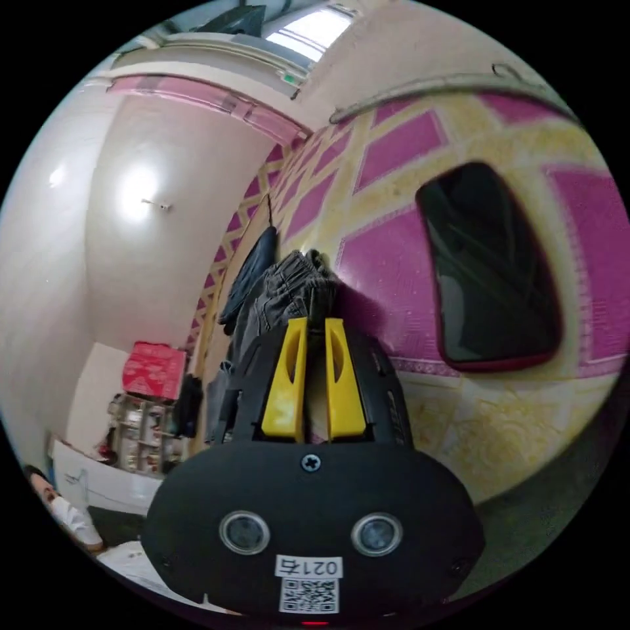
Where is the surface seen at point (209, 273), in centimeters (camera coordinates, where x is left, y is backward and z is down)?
(121.2, -185.4, -50.9)

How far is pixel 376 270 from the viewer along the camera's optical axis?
170mm

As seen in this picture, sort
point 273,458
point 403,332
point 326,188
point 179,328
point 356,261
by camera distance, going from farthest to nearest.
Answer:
point 179,328 > point 326,188 > point 356,261 > point 403,332 > point 273,458

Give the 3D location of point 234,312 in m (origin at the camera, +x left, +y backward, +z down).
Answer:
(0.229, -0.483, -0.019)

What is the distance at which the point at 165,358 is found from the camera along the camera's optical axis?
88.57 inches

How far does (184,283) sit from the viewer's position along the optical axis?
1845mm

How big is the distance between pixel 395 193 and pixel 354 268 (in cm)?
10.3

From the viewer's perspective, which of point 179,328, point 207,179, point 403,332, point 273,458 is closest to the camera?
point 273,458

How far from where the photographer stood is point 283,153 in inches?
46.41

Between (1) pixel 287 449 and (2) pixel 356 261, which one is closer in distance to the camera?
(1) pixel 287 449

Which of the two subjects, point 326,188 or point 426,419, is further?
point 326,188

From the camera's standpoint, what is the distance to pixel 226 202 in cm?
138.5

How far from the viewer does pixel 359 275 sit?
0.186 metres

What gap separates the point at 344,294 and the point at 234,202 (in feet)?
5.846

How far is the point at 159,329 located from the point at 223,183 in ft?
7.217

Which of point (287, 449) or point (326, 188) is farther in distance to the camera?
point (326, 188)

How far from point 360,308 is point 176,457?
3.109 m

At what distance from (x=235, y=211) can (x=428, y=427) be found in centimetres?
193.7

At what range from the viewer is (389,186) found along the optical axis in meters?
0.184

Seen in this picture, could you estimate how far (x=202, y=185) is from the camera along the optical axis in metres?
1.197

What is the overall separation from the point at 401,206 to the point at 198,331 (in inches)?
112.97

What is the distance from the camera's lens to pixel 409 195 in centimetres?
15.6

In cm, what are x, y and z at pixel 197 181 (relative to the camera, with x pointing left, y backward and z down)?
(105.2, -115.4, -120.2)
